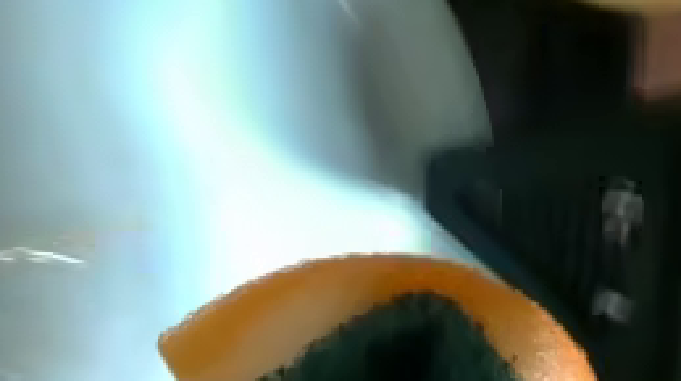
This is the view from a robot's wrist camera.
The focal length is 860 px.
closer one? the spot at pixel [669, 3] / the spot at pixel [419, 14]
the spot at pixel [419, 14]
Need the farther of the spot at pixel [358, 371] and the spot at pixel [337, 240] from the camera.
the spot at pixel [337, 240]
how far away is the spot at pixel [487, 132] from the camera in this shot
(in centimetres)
about 21.6 centimeters
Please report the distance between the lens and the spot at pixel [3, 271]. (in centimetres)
about 15.7 centimeters
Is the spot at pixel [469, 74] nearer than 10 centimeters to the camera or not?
nope
